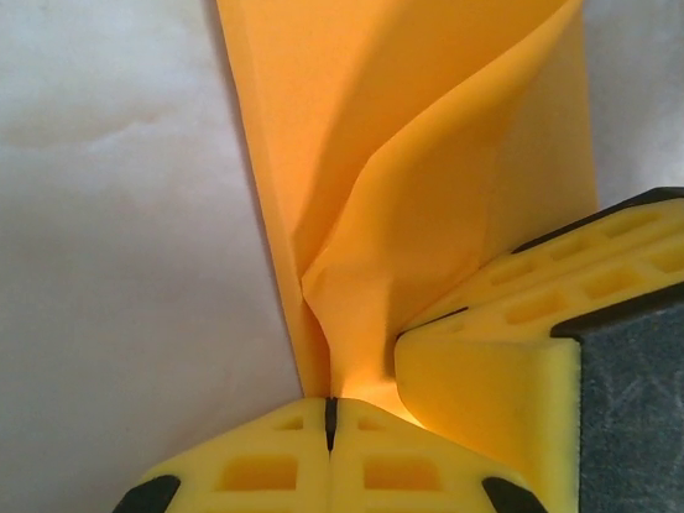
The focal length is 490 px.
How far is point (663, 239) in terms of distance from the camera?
3.28 inches

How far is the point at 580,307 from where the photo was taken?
76 mm

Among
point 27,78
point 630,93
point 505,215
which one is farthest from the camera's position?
point 630,93

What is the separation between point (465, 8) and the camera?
10.2cm

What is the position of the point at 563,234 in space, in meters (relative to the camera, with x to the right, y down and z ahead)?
(0.051, -0.005, 0.113)

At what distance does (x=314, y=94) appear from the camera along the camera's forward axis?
0.281 ft

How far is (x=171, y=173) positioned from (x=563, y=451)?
0.232ft

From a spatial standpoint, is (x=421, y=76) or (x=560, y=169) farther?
(x=560, y=169)

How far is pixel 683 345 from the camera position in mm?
63

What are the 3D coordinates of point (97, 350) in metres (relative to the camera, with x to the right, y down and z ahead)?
(-0.037, 0.014, 0.073)

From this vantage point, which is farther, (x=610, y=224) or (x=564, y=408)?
(x=610, y=224)

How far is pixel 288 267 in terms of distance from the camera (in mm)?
87

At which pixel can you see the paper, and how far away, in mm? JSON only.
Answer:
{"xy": [411, 131], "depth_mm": 96}

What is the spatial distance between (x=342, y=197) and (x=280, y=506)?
0.053m

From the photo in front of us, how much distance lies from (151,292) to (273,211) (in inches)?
0.95

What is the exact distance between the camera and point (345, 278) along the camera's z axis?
0.302 ft

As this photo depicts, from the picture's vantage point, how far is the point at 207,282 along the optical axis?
0.080 metres

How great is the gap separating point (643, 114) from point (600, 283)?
9.2 cm
